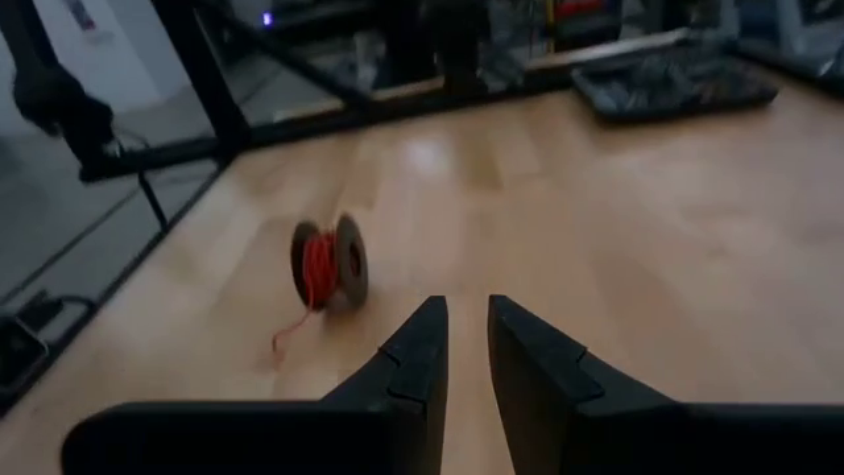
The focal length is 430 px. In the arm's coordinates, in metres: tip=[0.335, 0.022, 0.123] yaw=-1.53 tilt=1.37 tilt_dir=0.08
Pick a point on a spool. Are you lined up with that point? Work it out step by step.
Spool: at (327, 265)
Going straight down, the gripper lands: below the image
Gap right in the image ≈ -0.095 m
Gap up in the image ≈ 0.156 m
Image right, in the arm's axes = (cos(yaw), sin(yaw)) = (cos(-1.53), sin(-1.53)) = (0.041, -0.999)
Image up, in the arm's axes = (-sin(yaw), cos(yaw)) = (0.999, 0.041)
Move = gap right * image right + gap up * image up = -0.095 * (0.041, -0.999) + 0.156 * (0.999, 0.041) = (0.152, 0.101) m
New position = tip + move = (0.335, 0.022) + (0.152, 0.101) = (0.487, 0.123) m
Distance to move = sqrt(0.152^2 + 0.101^2) = 0.182 m
Lined up (within 0.02 m)? 0.182 >= 0.02, so no
